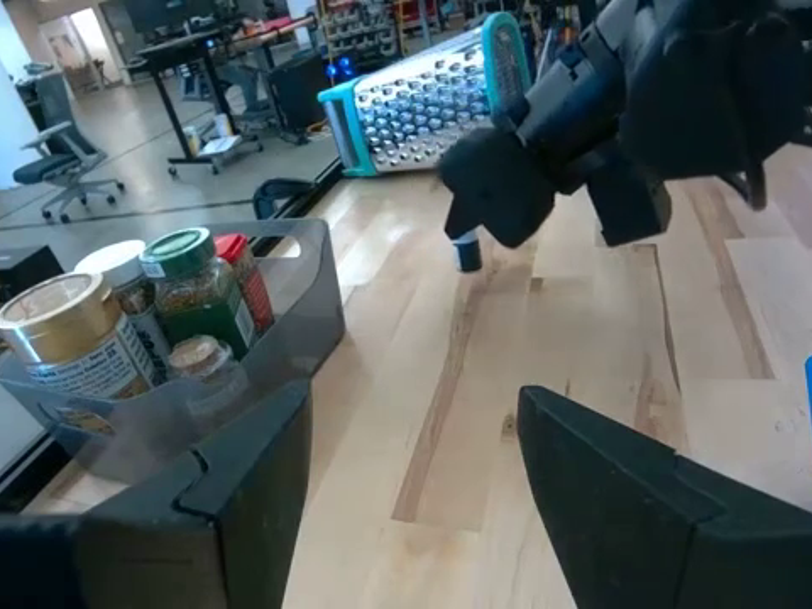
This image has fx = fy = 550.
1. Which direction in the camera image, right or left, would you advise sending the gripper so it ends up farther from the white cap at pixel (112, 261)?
Right
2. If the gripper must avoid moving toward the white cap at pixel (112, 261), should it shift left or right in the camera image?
Right
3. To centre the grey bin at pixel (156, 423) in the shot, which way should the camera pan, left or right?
Left
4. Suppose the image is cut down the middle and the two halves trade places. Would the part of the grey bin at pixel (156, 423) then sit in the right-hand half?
Yes
